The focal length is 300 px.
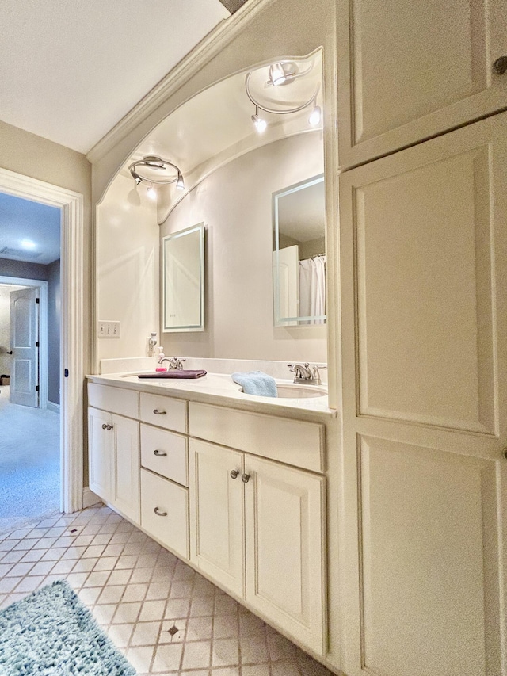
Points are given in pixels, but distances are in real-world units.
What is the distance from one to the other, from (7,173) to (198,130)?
3.88 ft

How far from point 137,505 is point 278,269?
1545 millimetres

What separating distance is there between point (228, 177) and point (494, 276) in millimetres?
1822

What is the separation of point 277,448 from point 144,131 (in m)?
1.90

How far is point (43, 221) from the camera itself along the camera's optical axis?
3.45m

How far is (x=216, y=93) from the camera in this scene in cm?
152

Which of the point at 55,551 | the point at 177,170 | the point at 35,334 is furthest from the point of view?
the point at 35,334

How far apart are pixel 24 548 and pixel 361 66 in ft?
8.66

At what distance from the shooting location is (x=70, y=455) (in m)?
2.07

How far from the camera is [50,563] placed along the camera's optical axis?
1544mm

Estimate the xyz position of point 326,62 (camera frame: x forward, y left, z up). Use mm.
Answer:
(1011, -246, 927)

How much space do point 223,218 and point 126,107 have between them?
2.66ft

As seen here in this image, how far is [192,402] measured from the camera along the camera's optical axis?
135 centimetres

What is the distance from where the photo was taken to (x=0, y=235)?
12.6ft

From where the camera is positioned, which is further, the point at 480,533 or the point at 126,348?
the point at 126,348

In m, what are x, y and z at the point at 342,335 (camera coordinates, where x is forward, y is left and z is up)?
(0.92, -0.27, 0.01)

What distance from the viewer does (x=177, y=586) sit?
4.58 feet

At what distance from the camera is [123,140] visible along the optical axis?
1.93 meters

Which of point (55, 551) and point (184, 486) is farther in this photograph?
point (55, 551)

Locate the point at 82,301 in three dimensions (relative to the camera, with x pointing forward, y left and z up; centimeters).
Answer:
(210, 119, 25)

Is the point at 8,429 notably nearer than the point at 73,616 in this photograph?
No

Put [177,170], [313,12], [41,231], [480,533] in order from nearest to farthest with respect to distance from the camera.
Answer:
[480,533] < [313,12] < [177,170] < [41,231]

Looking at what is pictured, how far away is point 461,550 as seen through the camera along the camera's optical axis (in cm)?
71
